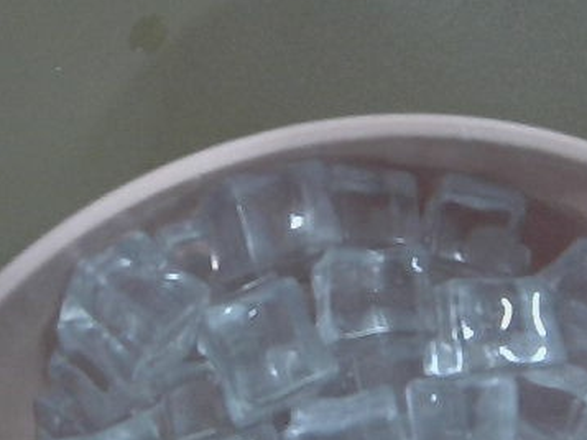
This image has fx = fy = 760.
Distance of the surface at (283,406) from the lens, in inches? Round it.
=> 7in from the camera.
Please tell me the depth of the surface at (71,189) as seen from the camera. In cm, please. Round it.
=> 22cm or so.
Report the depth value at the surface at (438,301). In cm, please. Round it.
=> Around 17cm.
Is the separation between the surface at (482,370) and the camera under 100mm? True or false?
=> False.
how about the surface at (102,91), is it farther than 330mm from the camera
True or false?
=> False.
